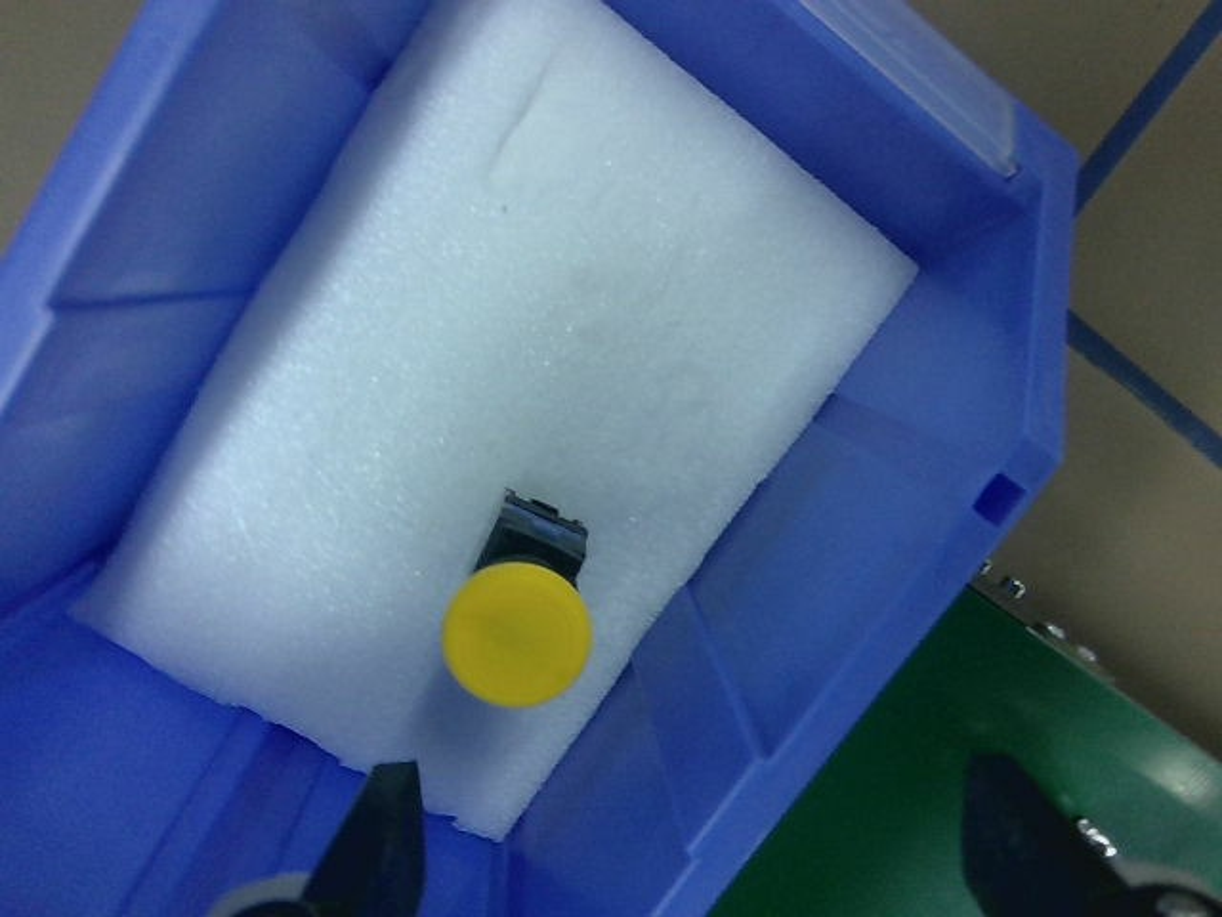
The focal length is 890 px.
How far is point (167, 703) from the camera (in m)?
0.289
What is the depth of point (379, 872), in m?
0.122
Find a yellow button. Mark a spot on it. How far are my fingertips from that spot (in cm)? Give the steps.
Where the fingertips would meet: pixel (685, 779), depth: about 16.0 cm
Yellow button: pixel (516, 635), depth: about 22.2 cm
Ahead = object depth - fingertip depth = 22.2 - 16.0 = 6.2 cm
Right of the fingertips: about -3.7 cm
Down from the fingertips: about -1.4 cm
Total distance = sqrt(ahead^2 + right^2 + down^2) = sqrt(6.2^2 + (-3.7)^2 + (-1.4)^2) = 7.4 cm
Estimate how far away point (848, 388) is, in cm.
28.6
